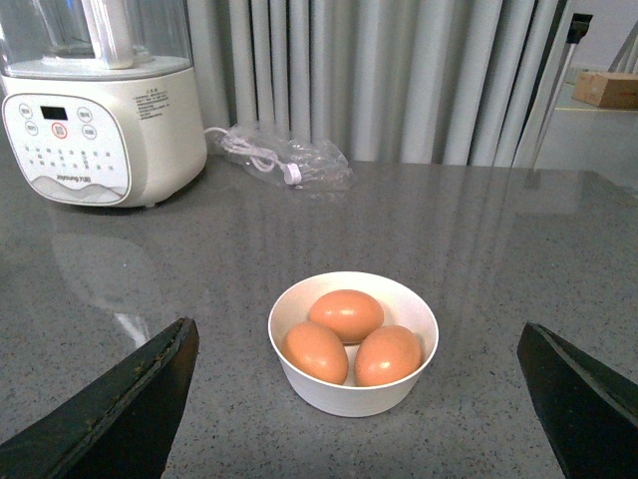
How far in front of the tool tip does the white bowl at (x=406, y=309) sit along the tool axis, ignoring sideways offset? 16.7cm
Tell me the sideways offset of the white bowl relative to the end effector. right 5.9cm
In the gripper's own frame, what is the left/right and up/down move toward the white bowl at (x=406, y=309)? right 5.9cm; down 12.9cm
